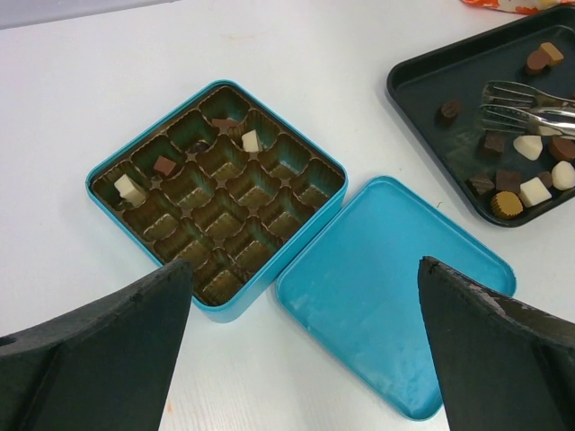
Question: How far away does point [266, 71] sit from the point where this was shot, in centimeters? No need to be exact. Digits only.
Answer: 49

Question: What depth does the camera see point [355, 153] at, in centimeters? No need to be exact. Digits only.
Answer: 44

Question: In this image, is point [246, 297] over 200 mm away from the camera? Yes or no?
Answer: yes

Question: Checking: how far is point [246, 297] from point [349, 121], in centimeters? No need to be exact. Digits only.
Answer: 25

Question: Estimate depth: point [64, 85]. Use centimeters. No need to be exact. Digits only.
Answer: 48

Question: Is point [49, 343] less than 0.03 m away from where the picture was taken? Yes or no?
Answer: no

